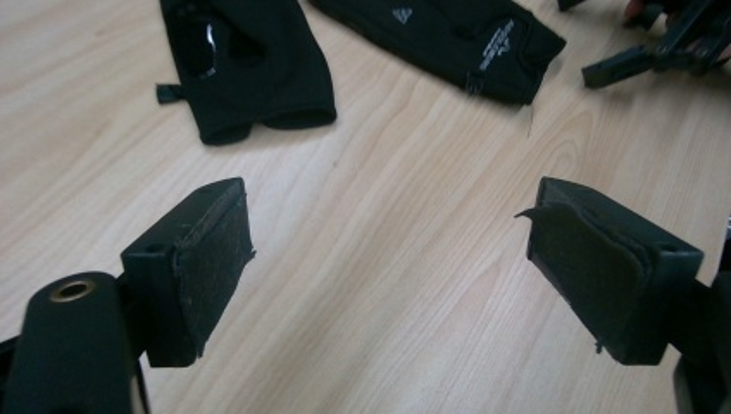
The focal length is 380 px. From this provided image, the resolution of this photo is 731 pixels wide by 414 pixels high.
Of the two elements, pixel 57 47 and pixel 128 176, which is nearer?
pixel 128 176

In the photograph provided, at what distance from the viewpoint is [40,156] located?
8.10 inches

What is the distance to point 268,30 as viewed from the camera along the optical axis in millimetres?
252

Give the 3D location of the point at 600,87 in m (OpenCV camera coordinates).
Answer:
(0.186, -0.095, 0.294)

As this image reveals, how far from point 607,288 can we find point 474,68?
0.764ft

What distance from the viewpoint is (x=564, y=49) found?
12.58 inches

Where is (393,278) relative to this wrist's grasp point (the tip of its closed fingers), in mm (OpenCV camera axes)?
(6, 37, 94)

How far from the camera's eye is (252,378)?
0.574ft

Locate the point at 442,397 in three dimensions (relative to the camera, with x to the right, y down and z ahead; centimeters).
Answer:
(3.8, 9.4, 18.4)

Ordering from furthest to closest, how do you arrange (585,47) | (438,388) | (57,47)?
(585,47), (57,47), (438,388)

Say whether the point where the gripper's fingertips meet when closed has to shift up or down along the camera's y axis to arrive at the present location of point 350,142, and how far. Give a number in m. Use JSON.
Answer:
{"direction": "up", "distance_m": 0.044}

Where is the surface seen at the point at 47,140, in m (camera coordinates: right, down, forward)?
(-0.181, -0.038, 0.210)

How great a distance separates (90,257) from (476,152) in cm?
23.2

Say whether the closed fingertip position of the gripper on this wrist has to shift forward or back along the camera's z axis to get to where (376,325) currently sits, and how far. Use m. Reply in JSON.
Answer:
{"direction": "forward", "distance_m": 0.082}

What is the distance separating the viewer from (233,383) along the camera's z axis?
17.3cm

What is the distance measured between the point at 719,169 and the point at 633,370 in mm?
188

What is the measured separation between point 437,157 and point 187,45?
180 mm

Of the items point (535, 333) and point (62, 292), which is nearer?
point (62, 292)

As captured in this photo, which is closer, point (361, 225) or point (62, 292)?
point (62, 292)

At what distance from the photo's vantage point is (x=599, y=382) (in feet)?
0.651

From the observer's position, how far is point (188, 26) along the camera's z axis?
0.249m

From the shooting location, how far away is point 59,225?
19.2 centimetres

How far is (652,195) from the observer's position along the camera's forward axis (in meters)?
0.262

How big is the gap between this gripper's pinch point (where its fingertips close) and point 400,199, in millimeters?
117

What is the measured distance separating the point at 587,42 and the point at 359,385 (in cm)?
33.9

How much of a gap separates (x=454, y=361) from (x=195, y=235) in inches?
6.30

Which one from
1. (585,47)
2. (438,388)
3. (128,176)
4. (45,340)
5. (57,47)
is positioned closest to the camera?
(45,340)
